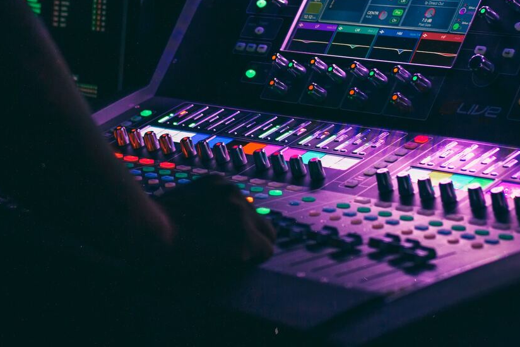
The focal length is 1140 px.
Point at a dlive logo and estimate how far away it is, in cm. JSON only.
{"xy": [470, 110], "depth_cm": 114.8}
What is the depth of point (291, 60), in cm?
126.6
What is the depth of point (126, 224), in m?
0.838
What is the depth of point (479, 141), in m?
1.123
